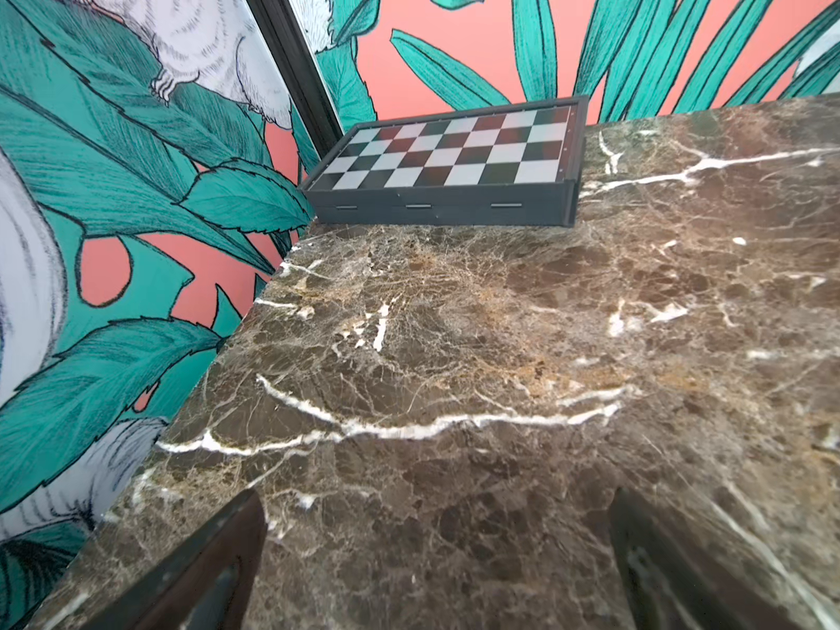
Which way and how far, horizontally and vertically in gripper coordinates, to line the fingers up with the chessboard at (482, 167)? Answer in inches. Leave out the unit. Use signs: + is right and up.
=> [1.5, 2.1]
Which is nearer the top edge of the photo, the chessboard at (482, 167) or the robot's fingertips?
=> the chessboard at (482, 167)
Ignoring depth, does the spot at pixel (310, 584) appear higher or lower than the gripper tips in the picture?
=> lower
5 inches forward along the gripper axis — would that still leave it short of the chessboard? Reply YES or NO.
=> YES
